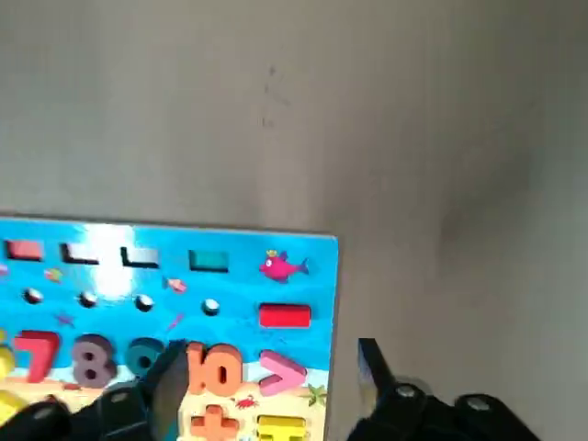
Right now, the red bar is 2.8 inches from the gripper tips.
